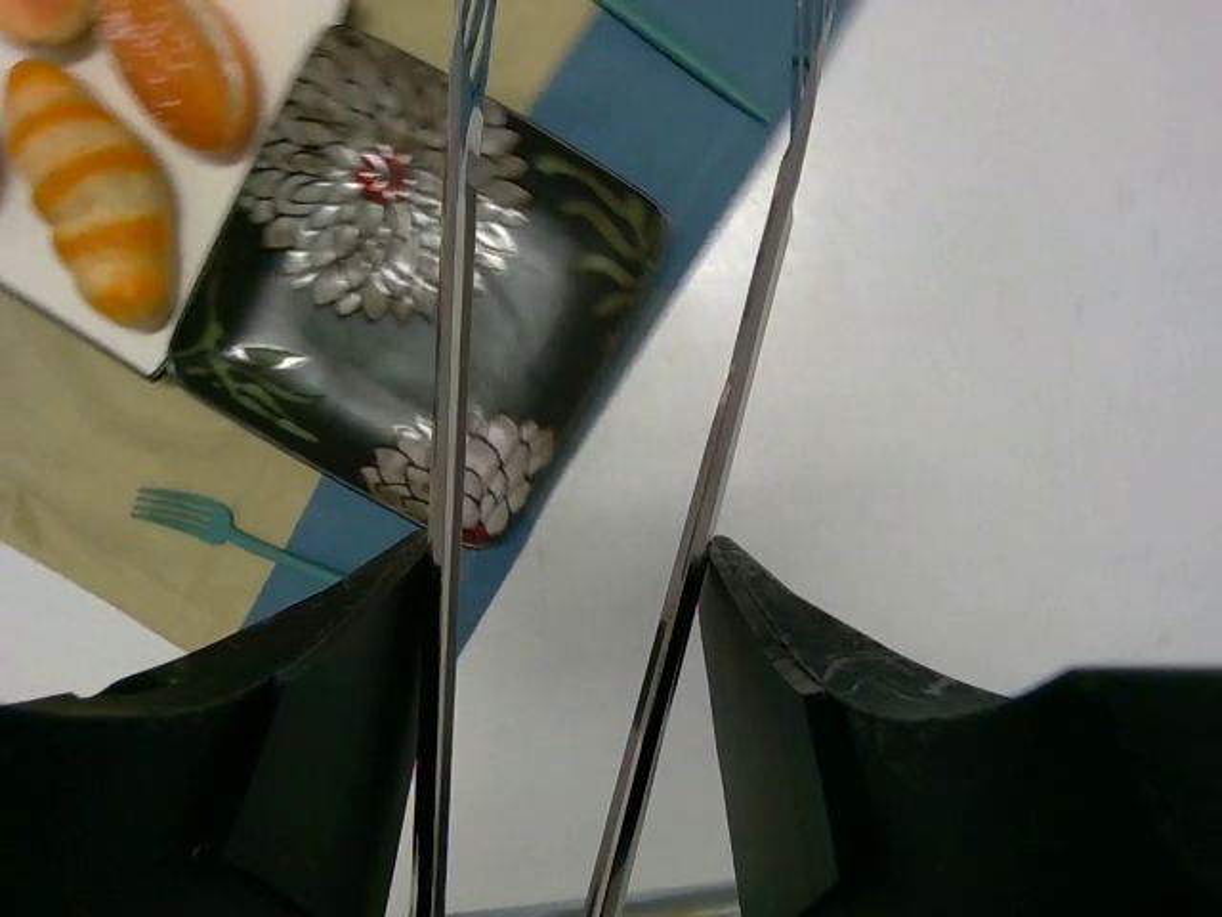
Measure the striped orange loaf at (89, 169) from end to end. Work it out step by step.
True size ~ 13.0 cm
Opposite edges: (35, 60), (165, 322)
Apparent size = sqrt((165 - 35)**2 + (322 - 60)**2) = 292 px
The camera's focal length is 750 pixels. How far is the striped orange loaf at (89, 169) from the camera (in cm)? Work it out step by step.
Distance from the camera = focal length * true size / apparent size = 750 * 13.0 / 292 = 33.4 cm
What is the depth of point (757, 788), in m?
0.10
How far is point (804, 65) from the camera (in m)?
0.36
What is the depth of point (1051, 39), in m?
0.35
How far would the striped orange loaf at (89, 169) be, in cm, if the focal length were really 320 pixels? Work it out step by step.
Distance from the camera = focal length * true size / apparent size = 320 * 13.0 / 292 = 14.2 cm
